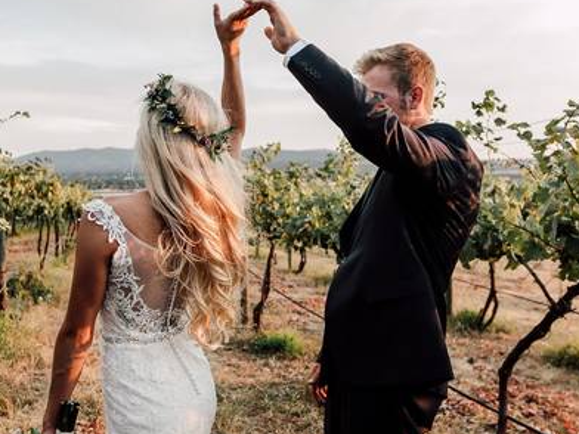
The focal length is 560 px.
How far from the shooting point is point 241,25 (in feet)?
8.12

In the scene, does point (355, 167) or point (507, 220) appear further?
point (355, 167)

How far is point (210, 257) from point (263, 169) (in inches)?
418

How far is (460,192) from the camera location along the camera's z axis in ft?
7.61

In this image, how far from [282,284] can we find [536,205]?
11796mm

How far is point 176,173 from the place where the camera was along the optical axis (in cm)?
209

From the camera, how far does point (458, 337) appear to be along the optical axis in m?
9.96

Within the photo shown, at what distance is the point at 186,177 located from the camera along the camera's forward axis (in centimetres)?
210

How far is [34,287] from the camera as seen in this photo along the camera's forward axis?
38.0 ft

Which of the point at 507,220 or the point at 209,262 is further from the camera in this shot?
the point at 507,220

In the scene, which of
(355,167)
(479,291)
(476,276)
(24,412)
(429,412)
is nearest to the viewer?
(429,412)

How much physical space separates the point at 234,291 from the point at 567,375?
7290 millimetres

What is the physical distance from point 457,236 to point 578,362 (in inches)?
281

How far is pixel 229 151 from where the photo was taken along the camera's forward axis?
2.40 meters

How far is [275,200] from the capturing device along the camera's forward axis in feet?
37.5

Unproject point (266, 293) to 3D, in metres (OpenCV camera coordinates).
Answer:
(-0.42, 1.20, 8.92)

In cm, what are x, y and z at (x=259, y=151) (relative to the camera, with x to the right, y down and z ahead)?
(-70, -136, 1166)

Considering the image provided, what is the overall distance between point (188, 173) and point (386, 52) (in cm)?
102

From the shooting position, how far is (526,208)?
5.88 metres

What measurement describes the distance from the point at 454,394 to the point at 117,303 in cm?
559

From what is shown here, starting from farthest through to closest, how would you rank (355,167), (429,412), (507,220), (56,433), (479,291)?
1. (479,291)
2. (355,167)
3. (507,220)
4. (429,412)
5. (56,433)

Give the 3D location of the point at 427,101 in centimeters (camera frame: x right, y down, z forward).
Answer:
(58, -50, 251)

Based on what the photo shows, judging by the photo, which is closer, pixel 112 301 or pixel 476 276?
pixel 112 301
